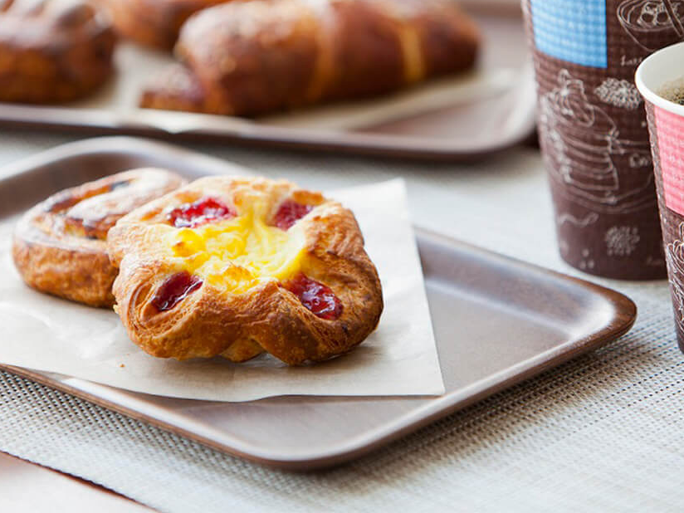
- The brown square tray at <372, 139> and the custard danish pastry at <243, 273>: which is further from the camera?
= brown square tray
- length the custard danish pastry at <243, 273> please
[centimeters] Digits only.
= 9.3
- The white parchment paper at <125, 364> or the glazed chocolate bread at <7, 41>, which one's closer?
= white parchment paper
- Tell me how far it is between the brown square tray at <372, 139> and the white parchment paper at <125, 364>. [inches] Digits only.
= 8.3
